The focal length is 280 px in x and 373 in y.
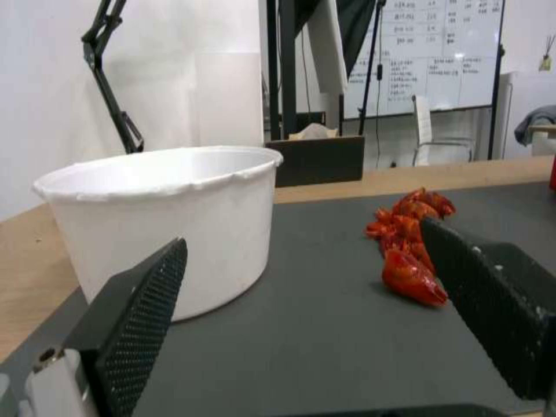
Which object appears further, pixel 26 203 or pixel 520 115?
pixel 520 115

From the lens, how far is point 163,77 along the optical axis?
0.699 metres

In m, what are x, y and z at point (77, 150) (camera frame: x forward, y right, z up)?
(0.715, -0.509, 0.115)

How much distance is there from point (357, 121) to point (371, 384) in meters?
2.675

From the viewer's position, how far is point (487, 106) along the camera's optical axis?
264.4cm

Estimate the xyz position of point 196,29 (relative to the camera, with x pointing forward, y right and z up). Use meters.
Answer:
(0.683, -0.197, 0.329)

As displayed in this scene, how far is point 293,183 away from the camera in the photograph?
65.4 centimetres

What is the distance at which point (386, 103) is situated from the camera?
2499mm

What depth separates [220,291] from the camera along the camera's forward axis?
250 mm

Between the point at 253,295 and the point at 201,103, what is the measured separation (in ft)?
1.657

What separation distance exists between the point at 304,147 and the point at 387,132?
7.989ft

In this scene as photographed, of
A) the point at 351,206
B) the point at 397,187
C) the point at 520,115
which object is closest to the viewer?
the point at 351,206

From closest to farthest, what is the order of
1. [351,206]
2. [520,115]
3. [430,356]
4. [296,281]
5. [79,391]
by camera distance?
[79,391] < [430,356] < [296,281] < [351,206] < [520,115]

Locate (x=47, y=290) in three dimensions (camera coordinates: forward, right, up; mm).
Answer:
(309, -255, -67)

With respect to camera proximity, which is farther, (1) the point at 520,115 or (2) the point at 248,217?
(1) the point at 520,115

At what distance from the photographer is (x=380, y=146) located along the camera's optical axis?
9.243 ft

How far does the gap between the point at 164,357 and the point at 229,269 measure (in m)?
0.072

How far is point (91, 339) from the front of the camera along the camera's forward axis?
0.226 ft

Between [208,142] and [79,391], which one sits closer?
[79,391]

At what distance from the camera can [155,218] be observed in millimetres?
200

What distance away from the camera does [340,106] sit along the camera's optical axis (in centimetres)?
250.1

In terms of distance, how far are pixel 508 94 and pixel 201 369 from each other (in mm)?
3385

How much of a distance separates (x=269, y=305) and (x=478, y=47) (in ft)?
10.139
